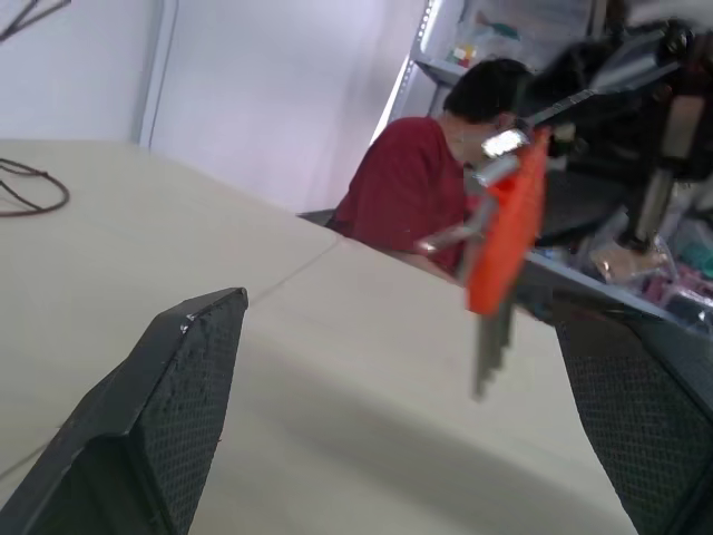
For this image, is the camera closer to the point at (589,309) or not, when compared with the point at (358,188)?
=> yes
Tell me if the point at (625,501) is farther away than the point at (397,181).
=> no
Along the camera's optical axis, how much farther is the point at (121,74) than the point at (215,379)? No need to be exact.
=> 748 mm
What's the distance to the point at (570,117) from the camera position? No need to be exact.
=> 116 mm
